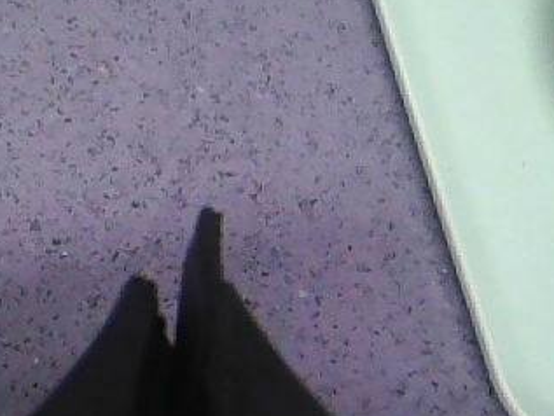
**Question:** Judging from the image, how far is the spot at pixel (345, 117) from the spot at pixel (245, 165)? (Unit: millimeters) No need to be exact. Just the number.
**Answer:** 47

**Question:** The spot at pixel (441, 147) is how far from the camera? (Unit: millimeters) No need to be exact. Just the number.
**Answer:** 344

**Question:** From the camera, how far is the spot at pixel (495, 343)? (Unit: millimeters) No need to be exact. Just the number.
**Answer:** 319

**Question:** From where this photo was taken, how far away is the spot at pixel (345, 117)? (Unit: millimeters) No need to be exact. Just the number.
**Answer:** 344

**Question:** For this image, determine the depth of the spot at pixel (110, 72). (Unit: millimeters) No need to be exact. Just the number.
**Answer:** 330

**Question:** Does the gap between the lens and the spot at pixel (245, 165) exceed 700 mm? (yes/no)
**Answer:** No

